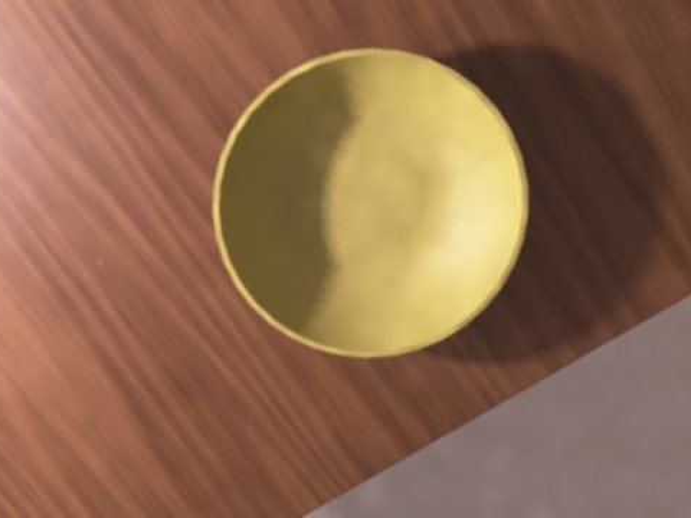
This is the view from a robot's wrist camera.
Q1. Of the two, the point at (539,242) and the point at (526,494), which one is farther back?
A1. The more distant is the point at (526,494).

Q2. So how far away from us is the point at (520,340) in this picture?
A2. I'd say 48.3 cm.

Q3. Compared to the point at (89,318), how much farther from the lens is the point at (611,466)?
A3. It's 85.8 cm deeper.

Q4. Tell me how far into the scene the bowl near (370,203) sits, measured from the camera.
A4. The camera is 45.6 cm from the bowl near (370,203).

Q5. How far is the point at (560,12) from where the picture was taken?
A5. I'd say 43.4 cm.

